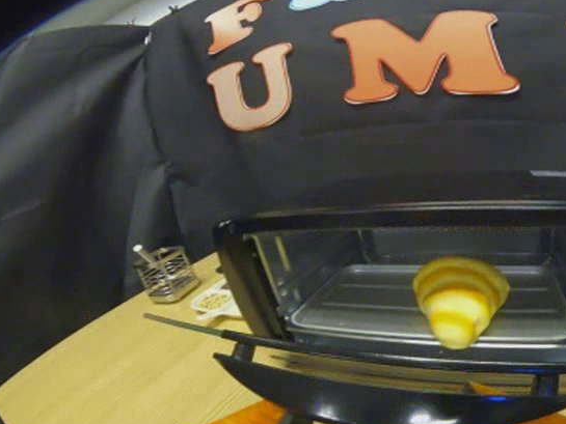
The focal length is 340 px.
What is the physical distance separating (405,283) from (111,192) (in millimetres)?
1011

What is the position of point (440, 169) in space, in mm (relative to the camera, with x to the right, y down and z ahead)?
(333, -118, 681)

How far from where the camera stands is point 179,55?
98.8cm

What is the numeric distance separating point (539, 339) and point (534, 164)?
537 mm

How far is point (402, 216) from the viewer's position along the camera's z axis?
0.216 metres

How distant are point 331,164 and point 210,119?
0.429 meters

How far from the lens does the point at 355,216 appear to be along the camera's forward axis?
0.232 m

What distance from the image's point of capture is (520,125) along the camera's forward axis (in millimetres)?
553

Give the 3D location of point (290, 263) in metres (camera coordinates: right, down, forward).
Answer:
(0.007, 0.059, 0.337)

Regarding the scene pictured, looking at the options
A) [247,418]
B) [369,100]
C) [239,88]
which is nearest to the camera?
[247,418]

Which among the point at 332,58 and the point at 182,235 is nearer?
the point at 332,58

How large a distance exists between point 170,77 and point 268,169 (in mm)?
546

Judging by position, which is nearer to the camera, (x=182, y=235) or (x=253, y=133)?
(x=253, y=133)

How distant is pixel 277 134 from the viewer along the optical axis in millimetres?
882

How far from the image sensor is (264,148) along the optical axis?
3.013ft

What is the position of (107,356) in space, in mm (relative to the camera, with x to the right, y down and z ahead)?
(-312, 241, 463)

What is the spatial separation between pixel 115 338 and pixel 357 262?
0.449 metres

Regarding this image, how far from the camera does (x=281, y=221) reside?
265 millimetres

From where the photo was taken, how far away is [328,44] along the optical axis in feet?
2.395

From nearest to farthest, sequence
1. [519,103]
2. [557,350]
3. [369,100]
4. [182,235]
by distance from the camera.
[557,350], [519,103], [369,100], [182,235]

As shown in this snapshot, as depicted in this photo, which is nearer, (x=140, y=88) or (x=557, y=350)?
(x=557, y=350)

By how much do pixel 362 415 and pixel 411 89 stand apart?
73.6 cm

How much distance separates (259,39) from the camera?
2.714ft
